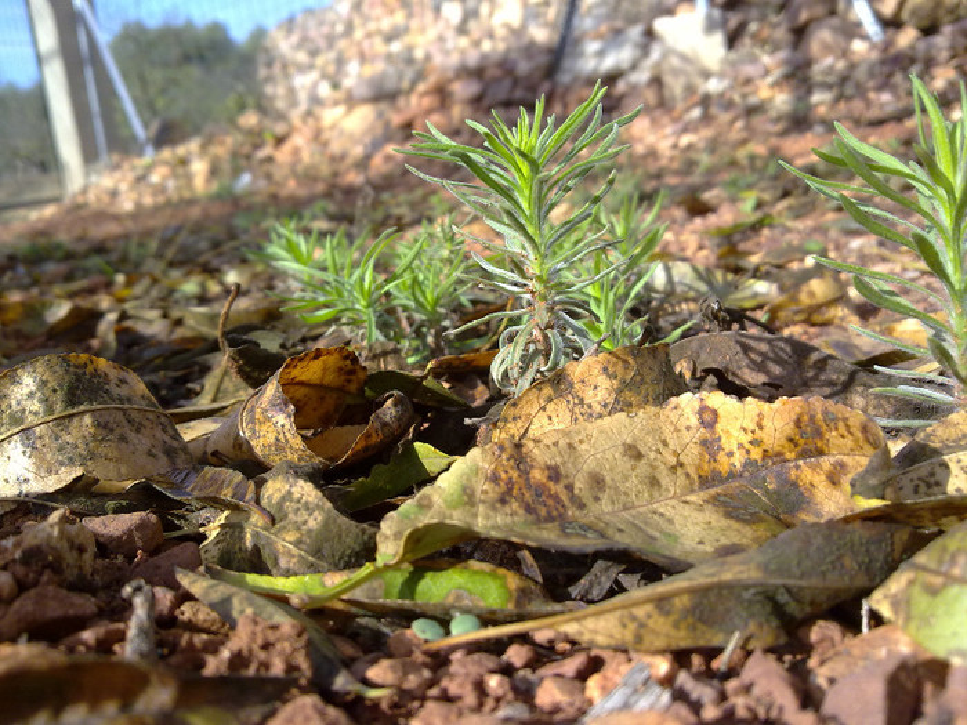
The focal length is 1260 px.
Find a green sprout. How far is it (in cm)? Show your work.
Position in the image: (529, 227)
Edges: (535, 105), (540, 376)
Span in the image = sqrt((540 - 535)^2 + (376 - 105)^2) = 271 px
Real span: about 6.7 cm
Distance from the camera = focal length * real span / span in the image = 1260 * 6.7 / 271 = 31.2 cm
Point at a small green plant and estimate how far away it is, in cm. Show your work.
Position in the image: (913, 236)
Edges: (911, 76), (938, 399)
Span in the image = sqrt((938 - 911)^2 + (399 - 76)^2) = 324 px
Real span: about 7.0 cm
Distance from the camera = focal length * real span / span in the image = 1260 * 7.0 / 324 = 27.2 cm
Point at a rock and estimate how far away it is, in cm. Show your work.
Position in the image: (263, 649)
Edges: (205, 656), (308, 646)
Span in the image = sqrt((308 - 205)^2 + (656 - 646)^2) = 103 px
Real span: about 2.0 cm
Distance from the camera = focal length * real span / span in the image = 1260 * 2.0 / 103 = 24.5 cm
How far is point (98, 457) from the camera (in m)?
0.305
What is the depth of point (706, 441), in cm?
28.2
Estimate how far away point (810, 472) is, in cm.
27.3
